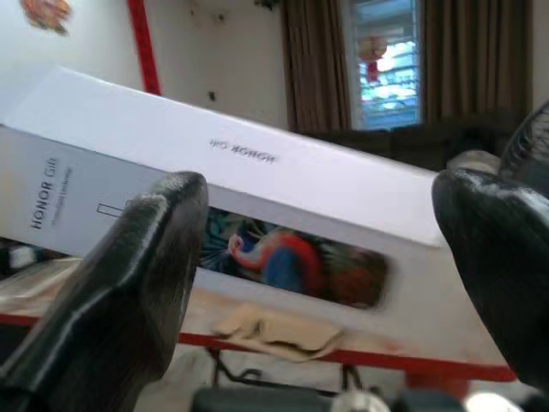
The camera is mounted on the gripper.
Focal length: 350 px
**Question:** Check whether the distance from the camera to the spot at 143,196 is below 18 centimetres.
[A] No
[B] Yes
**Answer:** [B]

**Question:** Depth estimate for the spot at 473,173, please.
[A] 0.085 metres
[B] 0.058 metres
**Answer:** [A]

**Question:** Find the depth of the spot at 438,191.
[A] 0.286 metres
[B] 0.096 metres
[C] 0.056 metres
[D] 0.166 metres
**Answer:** [B]

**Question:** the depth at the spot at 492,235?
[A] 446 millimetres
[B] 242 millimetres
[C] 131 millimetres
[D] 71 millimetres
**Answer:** [D]

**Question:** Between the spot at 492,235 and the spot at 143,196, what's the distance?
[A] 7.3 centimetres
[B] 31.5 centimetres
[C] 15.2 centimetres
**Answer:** [A]

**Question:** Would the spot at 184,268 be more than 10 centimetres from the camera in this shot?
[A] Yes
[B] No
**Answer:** [B]

